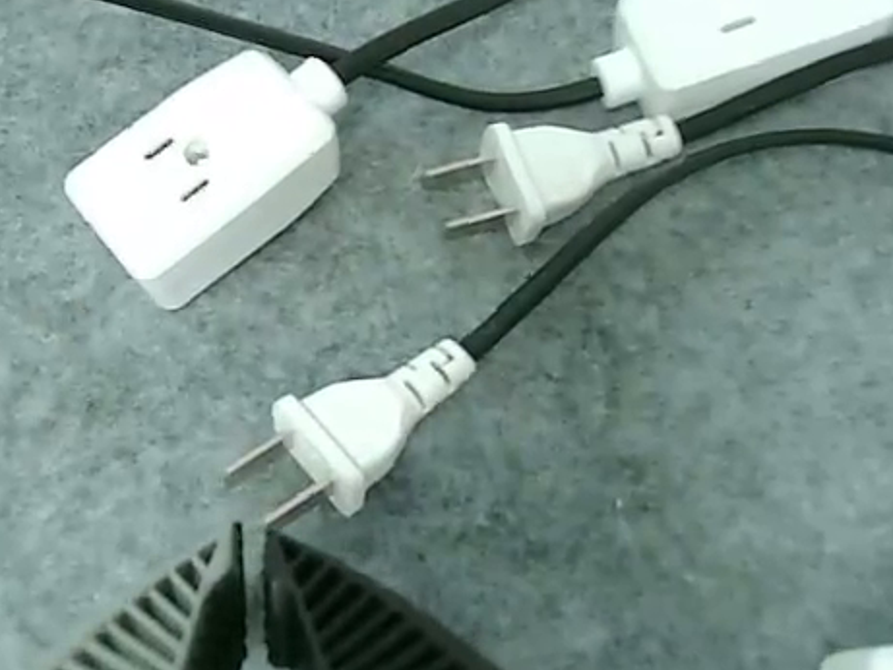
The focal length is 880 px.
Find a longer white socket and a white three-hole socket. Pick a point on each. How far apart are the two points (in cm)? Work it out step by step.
Longer white socket: pixel (742, 18), depth ≈ 15.8 cm
White three-hole socket: pixel (212, 175), depth ≈ 15.0 cm
Difference across the image ≈ 9.8 cm
Depth difference = 15.8 - 15.0 = 0.8 cm
Total distance = √(difference across the image² + depth difference²) = √(9.8² + 0.8²) = 9.8 cm
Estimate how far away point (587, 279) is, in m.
0.16
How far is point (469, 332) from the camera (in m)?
0.16
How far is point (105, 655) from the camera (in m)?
0.09
